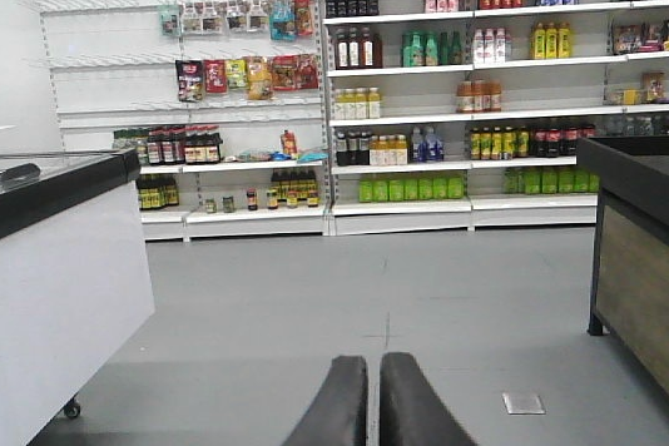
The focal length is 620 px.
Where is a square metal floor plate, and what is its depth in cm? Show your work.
Location: (518, 402)
Opposite edges: (505, 403), (543, 403)
Apparent size = 543 - 505 = 38 px
True size ≈ 11.4 cm
Depth = focal length · true size / apparent size = 620 · 11.4 / 38 = 186.0 cm
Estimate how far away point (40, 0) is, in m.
3.945
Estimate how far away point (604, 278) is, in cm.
220.0
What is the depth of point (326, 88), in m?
4.027
